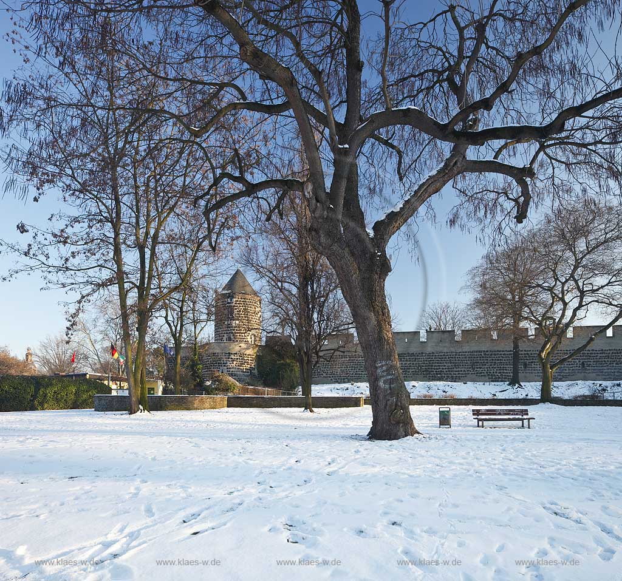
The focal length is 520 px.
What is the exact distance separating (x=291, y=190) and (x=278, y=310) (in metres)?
9.80

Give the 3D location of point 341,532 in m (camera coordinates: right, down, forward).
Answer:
(0.17, 1.40, 3.01)

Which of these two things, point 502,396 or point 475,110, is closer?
point 475,110

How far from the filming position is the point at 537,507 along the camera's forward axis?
3576mm

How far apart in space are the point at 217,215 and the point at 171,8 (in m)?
7.69

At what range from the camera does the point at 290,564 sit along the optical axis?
8.32 ft

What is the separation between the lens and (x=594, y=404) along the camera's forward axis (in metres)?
19.1

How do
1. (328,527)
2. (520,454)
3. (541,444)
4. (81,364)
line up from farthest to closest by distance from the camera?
(81,364), (541,444), (520,454), (328,527)

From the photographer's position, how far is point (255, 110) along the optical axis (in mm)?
8039

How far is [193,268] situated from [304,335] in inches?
199

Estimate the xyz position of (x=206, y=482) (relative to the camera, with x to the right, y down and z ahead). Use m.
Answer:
(-0.89, 1.64, 4.43)

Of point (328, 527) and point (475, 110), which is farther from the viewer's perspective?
point (475, 110)

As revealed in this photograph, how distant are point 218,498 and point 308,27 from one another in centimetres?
573

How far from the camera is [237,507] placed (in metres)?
3.57

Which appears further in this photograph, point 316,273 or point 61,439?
point 316,273

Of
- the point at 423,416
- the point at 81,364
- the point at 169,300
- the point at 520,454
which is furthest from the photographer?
the point at 81,364

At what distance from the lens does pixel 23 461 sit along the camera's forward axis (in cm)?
552

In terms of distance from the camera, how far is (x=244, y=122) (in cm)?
938

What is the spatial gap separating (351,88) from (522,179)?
303 centimetres

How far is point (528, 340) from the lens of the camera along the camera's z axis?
81.5 feet

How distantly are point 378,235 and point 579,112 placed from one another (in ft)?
10.2

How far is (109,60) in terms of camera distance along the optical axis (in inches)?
236

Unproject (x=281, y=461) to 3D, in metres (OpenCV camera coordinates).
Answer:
(-0.32, 1.88, 5.69)
